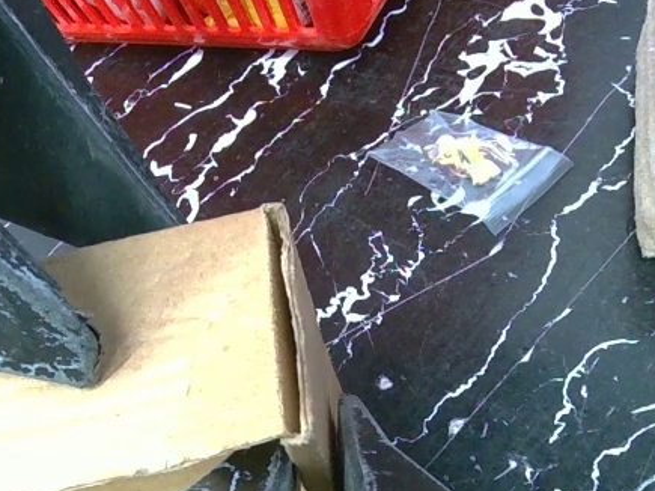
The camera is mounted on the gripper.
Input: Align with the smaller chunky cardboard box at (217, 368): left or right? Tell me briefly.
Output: In this image, the smaller chunky cardboard box at (217, 368) sits on the gripper's left.
